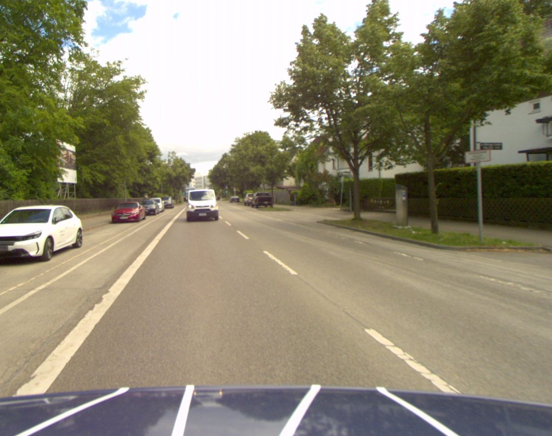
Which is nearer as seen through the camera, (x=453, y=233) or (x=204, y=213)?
(x=453, y=233)

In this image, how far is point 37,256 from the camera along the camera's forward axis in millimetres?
8122

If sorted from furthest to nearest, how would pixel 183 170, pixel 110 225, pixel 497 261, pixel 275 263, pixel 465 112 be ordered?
1. pixel 183 170
2. pixel 110 225
3. pixel 465 112
4. pixel 497 261
5. pixel 275 263

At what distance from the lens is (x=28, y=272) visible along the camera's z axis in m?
7.86

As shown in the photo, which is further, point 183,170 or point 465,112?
point 183,170

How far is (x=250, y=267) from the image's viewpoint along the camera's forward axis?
28.2 ft

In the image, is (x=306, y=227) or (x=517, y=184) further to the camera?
(x=306, y=227)

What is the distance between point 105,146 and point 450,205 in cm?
2560

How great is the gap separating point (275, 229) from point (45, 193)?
12.2 meters

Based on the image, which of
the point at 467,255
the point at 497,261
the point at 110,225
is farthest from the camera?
the point at 110,225

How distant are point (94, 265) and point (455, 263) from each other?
852 cm

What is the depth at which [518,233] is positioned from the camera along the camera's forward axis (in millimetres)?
14611

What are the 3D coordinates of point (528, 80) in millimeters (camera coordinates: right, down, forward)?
(5877, -3376, 10588)

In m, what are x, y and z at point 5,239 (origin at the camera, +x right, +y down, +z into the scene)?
(-6.51, 0.55, 7.76)

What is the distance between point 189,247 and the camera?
11.8 m

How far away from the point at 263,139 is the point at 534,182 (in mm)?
63105

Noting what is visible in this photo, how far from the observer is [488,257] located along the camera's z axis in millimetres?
10831

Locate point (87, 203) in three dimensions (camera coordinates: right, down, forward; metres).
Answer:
(-14.26, -1.02, 25.53)

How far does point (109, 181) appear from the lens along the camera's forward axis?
1271 inches

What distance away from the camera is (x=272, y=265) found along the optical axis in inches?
346

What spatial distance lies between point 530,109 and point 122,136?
26.9 meters

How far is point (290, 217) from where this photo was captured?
25.8 metres

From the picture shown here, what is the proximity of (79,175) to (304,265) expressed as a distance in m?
27.0
